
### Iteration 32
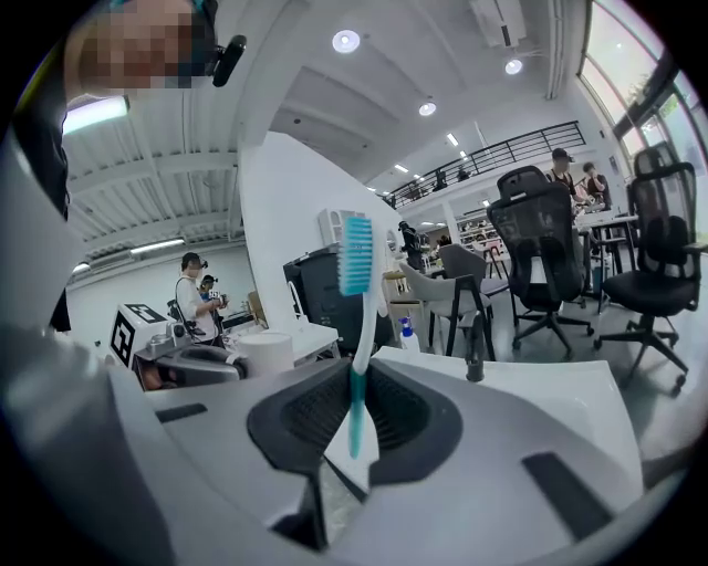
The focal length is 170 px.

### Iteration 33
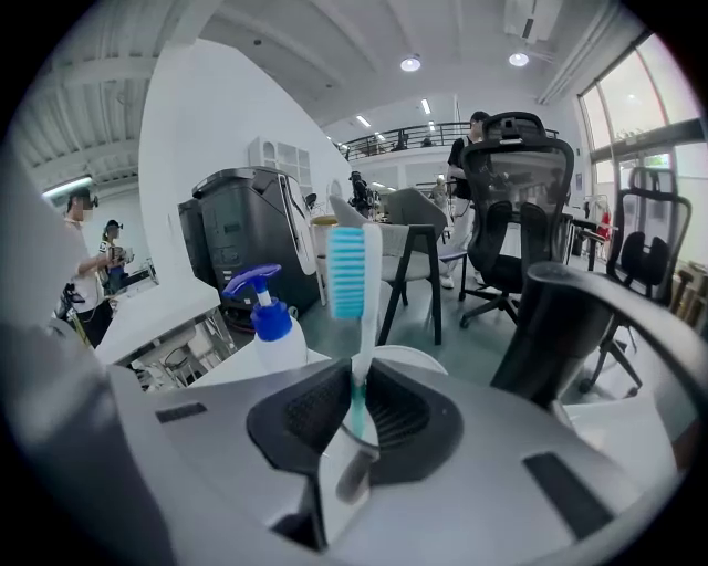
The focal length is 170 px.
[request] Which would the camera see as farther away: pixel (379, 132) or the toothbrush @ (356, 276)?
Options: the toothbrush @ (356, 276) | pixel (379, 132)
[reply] pixel (379, 132)
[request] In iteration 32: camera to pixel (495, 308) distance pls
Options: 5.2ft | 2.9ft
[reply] 5.2ft
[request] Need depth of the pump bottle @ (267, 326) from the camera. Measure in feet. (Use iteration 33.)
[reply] 0.4ft
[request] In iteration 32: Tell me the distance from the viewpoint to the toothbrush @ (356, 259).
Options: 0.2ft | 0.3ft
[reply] 0.3ft
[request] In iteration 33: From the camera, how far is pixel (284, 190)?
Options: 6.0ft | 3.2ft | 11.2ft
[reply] 3.2ft
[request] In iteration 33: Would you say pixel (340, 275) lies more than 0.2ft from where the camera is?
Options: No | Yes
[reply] Yes
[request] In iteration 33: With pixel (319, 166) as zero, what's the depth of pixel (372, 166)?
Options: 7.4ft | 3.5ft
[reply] 7.4ft
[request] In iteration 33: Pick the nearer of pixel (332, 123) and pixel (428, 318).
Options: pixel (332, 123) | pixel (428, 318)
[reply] pixel (428, 318)
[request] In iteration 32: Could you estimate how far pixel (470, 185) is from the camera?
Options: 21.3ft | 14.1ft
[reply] 14.1ft
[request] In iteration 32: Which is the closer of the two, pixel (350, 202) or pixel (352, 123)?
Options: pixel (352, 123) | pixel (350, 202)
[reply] pixel (350, 202)
